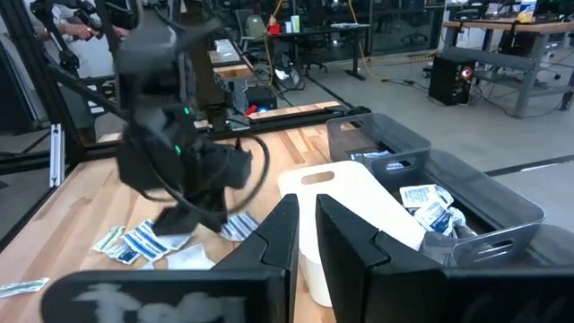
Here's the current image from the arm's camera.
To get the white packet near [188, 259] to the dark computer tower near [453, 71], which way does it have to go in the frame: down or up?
Up.
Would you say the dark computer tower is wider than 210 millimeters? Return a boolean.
True
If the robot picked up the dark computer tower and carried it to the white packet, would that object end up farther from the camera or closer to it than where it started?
Closer.
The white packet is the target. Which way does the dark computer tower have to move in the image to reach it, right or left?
Left.
